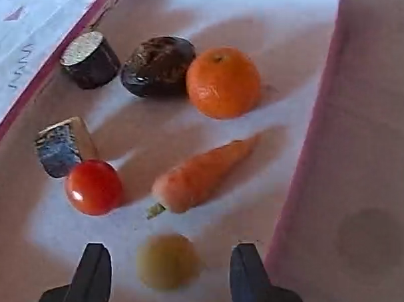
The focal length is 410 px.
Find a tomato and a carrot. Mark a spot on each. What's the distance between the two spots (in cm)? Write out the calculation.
Tomato: at (93, 186), depth: about 20.2 cm
Carrot: at (203, 178), depth: about 19.0 cm
Gap across the image: about 5.4 cm
Depth gap = 20.2 - 19.0 = 1.2 cm
Straight-line distance = sqrt(gap across the image^2 + depth gap^2) = sqrt(5.4^2 + 1.2^2) = 5.5 cm
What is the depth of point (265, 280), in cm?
9.7
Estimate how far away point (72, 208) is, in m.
0.226
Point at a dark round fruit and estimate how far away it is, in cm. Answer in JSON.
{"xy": [156, 66], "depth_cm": 23.6}
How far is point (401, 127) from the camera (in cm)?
18.5
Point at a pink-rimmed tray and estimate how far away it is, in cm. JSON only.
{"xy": [278, 125], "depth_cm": 21.0}
